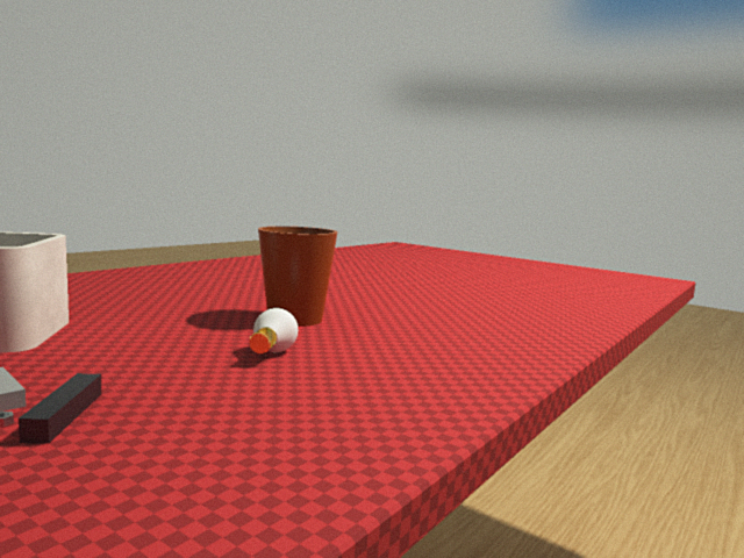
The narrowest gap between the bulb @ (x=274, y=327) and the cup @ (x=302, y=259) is 60 mm.
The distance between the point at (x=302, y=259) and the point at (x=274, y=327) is 102 mm.
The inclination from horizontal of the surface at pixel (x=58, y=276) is 90 degrees.
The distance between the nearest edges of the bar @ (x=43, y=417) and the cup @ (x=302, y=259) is 204 mm.
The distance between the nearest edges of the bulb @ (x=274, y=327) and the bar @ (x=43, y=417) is 105 mm.
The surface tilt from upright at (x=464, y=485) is 0 degrees.
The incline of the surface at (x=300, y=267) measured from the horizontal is 83 degrees.
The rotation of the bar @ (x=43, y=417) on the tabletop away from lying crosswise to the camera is 86 degrees.
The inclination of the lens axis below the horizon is 10 degrees.
